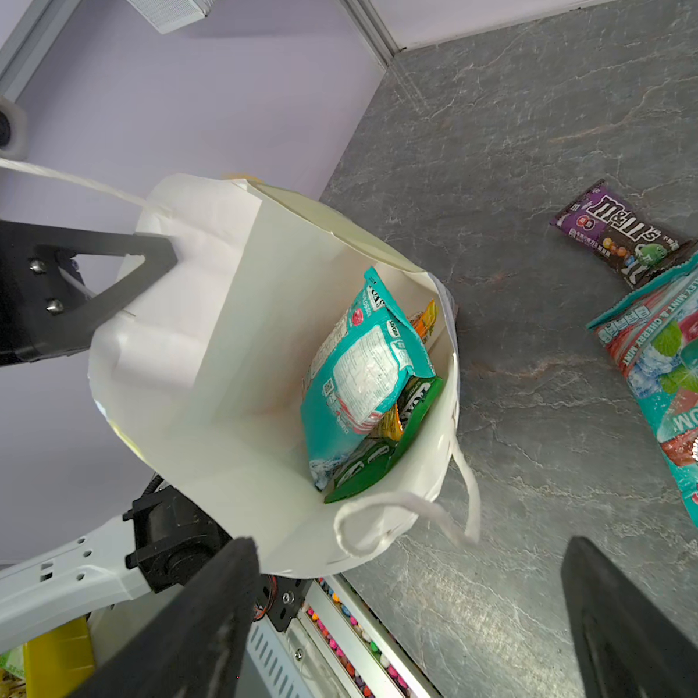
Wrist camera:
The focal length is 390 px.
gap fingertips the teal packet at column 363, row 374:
7.9 inches
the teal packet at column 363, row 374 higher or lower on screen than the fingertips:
higher
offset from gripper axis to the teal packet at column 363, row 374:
1.3 inches to the left and 2.5 inches down
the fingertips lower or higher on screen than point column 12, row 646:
higher
